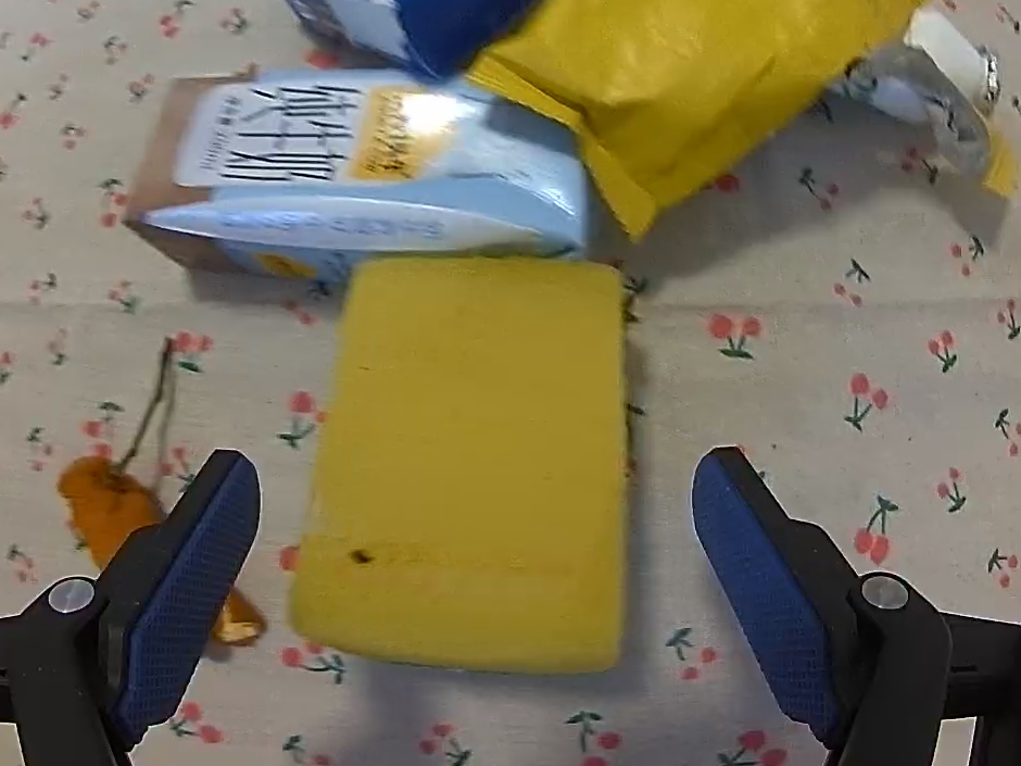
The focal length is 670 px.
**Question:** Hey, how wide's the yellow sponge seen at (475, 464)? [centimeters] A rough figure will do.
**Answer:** 6

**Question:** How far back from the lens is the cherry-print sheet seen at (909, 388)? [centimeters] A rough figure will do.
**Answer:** 16

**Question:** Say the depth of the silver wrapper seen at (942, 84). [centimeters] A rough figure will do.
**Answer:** 14

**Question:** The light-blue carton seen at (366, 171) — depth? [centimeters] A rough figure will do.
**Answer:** 16

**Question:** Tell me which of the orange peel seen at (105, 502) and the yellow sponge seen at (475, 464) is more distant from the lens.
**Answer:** orange peel

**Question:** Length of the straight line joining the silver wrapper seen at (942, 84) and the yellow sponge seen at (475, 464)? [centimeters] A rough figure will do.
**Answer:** 15

